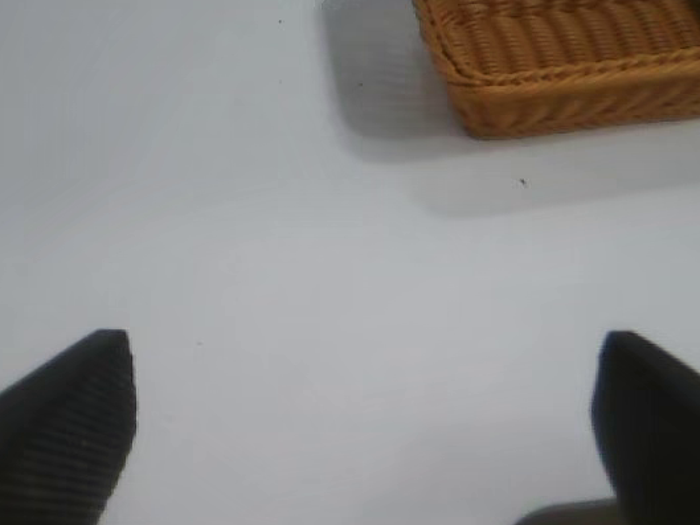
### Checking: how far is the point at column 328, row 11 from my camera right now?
522 mm.

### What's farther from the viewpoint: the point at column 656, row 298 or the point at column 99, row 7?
The point at column 99, row 7.

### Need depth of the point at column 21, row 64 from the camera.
498 mm.

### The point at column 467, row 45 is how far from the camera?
485 mm.

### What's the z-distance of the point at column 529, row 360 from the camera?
356 mm.

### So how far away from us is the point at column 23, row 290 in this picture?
395 mm.

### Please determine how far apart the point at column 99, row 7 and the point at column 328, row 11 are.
178 mm.

